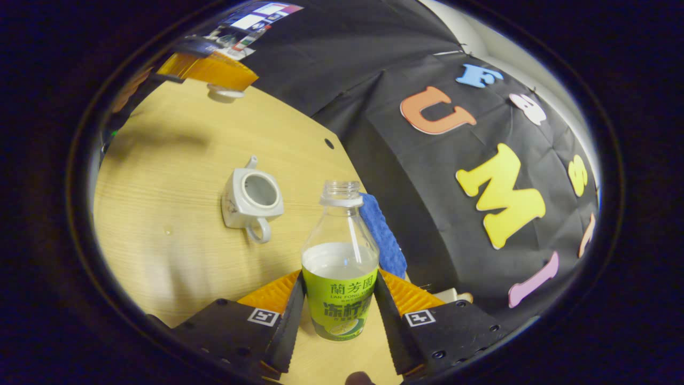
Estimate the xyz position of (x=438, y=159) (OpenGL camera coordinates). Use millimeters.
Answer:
(372, 167, -589)

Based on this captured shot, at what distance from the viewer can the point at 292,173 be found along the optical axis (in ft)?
1.270

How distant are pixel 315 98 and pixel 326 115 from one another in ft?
0.500

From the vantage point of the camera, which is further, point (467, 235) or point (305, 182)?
point (467, 235)

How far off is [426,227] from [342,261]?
0.546 meters

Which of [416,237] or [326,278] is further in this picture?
[416,237]

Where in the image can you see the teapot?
(251, 199)

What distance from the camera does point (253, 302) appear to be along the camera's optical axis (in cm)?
7.4

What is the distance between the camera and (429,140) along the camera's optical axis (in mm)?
620

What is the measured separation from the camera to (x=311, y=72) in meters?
0.696

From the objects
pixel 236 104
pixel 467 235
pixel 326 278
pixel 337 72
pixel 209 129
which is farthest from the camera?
pixel 337 72

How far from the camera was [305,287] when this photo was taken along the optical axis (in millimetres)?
121

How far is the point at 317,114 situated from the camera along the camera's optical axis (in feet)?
3.298

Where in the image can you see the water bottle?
(340, 267)

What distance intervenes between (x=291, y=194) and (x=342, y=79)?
935mm

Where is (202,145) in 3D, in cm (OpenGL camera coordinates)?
(-23.7, 9.7, -20.0)

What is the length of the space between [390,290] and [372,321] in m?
0.304

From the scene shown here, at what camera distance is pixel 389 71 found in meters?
0.809

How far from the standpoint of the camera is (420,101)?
26.68 inches
